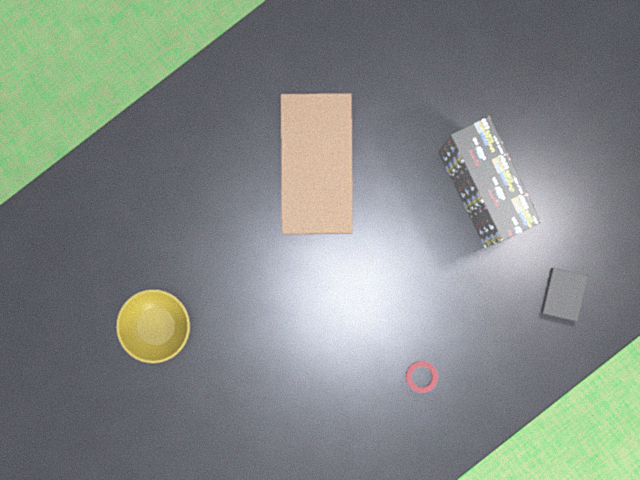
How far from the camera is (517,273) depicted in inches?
82.99

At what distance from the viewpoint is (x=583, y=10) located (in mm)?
2128

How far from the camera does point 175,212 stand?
2114 mm

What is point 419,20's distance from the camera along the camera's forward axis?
212.8 centimetres

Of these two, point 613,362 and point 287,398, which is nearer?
point 287,398

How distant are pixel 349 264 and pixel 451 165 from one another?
0.725 ft

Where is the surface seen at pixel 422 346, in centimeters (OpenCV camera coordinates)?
(15.7, 16.3, 210.3)

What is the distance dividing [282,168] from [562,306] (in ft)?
1.548

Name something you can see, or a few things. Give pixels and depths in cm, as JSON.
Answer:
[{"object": "bowl", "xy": [153, 326], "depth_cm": 210.1}, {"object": "block", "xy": [564, 294], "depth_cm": 207.9}]

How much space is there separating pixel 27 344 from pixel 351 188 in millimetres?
549

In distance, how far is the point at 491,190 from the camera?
1903 mm

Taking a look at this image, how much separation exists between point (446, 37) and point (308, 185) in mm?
316

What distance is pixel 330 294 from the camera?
6.912ft

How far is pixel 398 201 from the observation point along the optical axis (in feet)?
6.935

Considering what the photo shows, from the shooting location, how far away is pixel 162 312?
2102mm

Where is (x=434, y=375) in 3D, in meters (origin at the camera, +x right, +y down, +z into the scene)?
(0.173, 0.205, 2.081)

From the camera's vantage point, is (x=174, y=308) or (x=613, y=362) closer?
(x=174, y=308)
